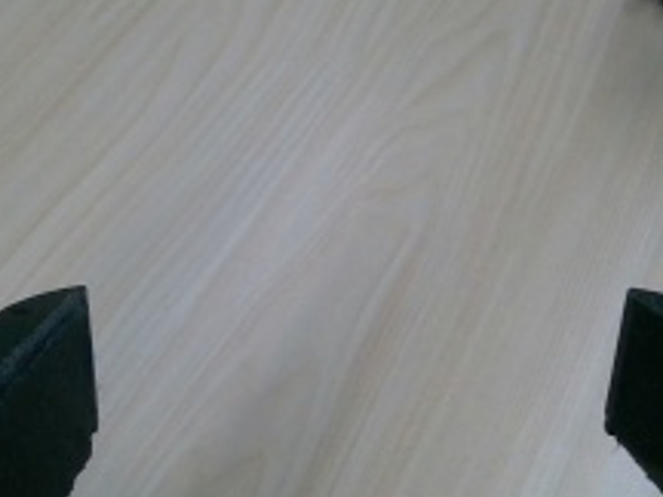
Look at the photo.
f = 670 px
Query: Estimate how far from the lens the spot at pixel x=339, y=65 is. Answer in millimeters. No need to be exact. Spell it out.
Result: Three hundred twenty-seven millimetres.
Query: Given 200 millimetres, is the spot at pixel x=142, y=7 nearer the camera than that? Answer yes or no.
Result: No.
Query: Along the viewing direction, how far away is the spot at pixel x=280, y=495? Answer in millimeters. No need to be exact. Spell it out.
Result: Two hundred thirty-three millimetres.
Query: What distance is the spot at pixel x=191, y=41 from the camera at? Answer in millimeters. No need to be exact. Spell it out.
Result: Three hundred thirty-one millimetres.
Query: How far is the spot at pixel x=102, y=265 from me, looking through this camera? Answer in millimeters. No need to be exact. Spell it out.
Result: Two hundred seventy millimetres.
